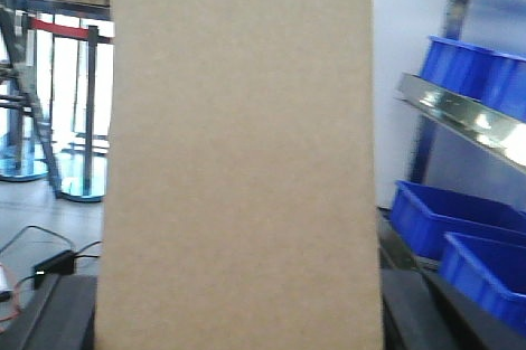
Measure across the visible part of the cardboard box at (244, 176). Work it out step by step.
Physical span ≈ 4.4 cm
Edges: (109, 176), (373, 176)
Span in pixels = 373 - 109 = 264 px
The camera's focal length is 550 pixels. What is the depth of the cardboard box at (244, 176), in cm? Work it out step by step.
Depth = focal length · physical span / span in pixels = 550 · 4.4 / 264 = 9.2 cm
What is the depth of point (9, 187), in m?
2.829
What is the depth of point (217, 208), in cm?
9.0
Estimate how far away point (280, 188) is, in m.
0.091
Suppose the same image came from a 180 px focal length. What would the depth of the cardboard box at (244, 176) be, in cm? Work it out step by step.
Depth = focal length · physical span / span in pixels = 180 · 4.4 / 264 = 3.0 cm
